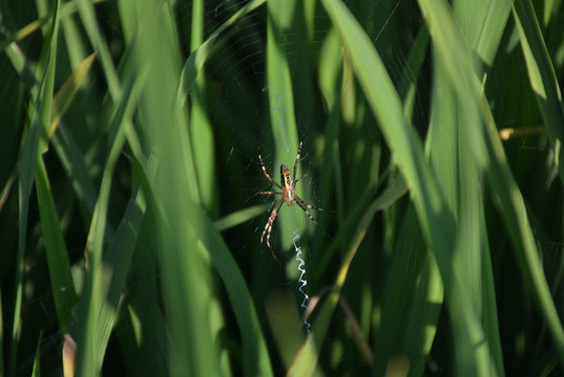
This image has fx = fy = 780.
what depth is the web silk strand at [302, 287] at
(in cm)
28.6 cm
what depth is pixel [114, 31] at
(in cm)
31.2 cm
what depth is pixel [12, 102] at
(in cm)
30.2 cm
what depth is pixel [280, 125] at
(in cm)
27.6 cm
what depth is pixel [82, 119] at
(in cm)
29.3 cm
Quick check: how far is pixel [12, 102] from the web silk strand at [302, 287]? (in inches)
5.2 in
